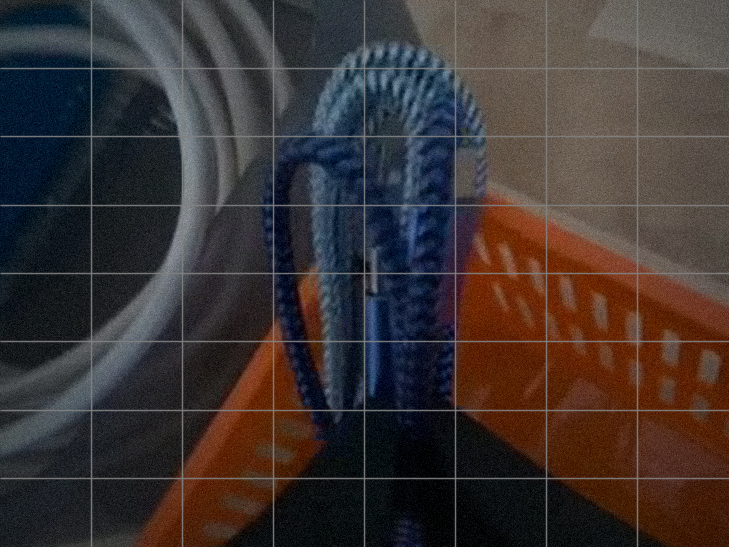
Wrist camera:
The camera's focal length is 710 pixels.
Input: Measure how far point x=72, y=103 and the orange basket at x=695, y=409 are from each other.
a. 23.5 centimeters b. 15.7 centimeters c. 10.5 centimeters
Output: a
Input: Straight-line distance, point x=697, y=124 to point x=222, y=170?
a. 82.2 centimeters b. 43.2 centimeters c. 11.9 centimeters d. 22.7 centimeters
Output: c
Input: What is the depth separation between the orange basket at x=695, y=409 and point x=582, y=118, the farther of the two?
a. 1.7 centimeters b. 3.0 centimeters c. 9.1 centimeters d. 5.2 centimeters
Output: d
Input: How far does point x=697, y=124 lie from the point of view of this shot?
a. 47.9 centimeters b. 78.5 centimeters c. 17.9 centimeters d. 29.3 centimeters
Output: c
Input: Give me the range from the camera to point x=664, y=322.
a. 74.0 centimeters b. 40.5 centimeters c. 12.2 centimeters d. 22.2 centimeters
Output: c
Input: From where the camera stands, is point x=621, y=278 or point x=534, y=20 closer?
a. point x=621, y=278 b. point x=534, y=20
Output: a
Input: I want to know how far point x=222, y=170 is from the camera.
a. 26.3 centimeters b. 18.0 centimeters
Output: b
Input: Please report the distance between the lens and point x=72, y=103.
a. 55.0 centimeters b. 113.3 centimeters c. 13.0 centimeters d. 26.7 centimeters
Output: d
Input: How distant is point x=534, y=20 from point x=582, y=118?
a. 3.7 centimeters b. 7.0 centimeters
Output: a
